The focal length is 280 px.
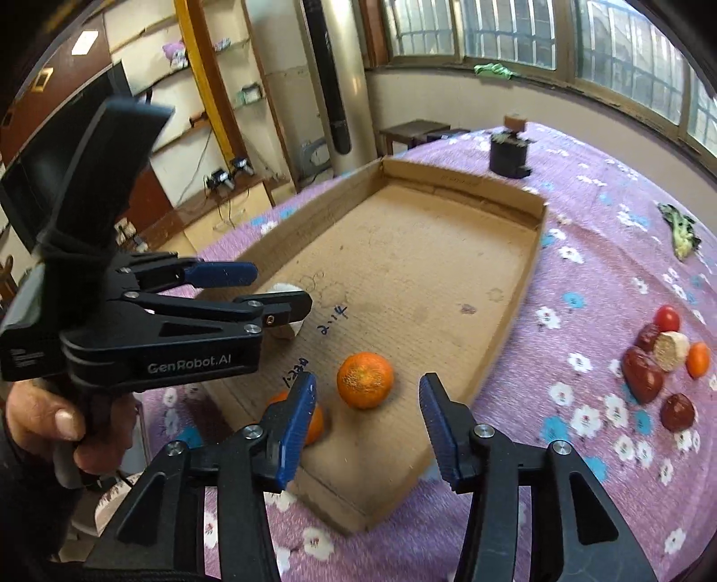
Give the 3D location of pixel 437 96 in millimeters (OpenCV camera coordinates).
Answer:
(405, -1169, 1163)

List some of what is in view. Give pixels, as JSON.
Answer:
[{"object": "pale chunk", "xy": [287, 331]}]

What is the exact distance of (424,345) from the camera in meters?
0.170

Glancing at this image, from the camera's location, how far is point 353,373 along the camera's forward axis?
0.460 ft

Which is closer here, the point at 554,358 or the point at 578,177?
the point at 554,358

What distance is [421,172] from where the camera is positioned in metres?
0.269

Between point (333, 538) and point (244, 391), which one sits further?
point (244, 391)

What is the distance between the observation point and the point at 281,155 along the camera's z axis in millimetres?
1628

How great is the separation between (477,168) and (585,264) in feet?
0.657

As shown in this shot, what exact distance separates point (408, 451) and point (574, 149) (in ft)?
2.001

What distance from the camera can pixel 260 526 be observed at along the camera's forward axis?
0.043 metres

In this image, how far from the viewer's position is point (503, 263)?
205 mm

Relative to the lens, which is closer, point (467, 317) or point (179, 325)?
point (179, 325)

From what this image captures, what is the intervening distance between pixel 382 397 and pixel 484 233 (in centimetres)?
17.8

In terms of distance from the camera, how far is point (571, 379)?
0.136 meters

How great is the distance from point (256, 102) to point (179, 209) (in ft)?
2.783

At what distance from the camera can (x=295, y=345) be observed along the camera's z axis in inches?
7.17

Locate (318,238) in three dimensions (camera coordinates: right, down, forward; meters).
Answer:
(-0.043, -0.065, 0.254)
